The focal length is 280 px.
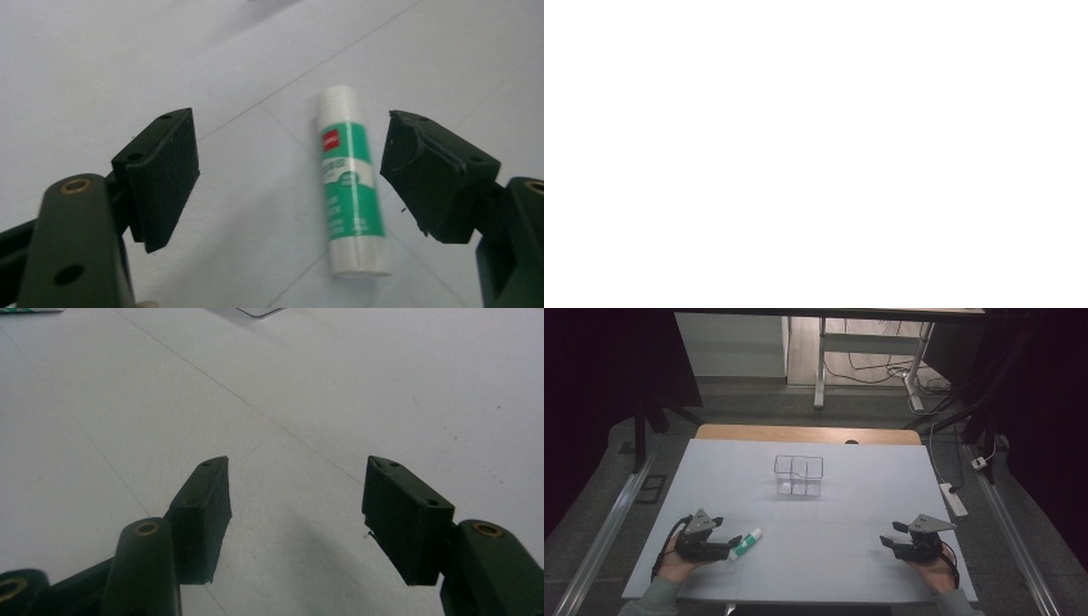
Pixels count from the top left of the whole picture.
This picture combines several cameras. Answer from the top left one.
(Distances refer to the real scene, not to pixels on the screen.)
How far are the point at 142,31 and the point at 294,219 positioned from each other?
7.32 inches

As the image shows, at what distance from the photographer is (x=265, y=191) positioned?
0.15 m

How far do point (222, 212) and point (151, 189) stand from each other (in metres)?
0.08

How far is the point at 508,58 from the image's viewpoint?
7.89 inches

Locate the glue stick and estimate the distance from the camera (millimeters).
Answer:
(349,187), 126 millimeters

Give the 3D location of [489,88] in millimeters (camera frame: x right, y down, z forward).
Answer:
(147, -45, 187)

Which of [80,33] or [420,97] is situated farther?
[80,33]

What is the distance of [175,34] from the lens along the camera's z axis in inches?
8.44

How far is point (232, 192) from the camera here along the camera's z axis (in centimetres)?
15.1

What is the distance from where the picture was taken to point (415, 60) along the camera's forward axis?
0.20 meters

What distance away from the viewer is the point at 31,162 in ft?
0.52

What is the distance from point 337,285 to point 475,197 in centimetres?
8.0

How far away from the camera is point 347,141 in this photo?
13.7 centimetres

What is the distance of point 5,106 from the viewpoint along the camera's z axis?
179 millimetres

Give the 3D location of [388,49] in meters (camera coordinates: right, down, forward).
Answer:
(0.086, -0.078, 0.205)

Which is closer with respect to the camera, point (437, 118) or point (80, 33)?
point (437, 118)

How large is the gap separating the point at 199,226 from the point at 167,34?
0.15 metres

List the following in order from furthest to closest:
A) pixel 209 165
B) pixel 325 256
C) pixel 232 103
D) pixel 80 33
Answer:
1. pixel 80 33
2. pixel 232 103
3. pixel 209 165
4. pixel 325 256
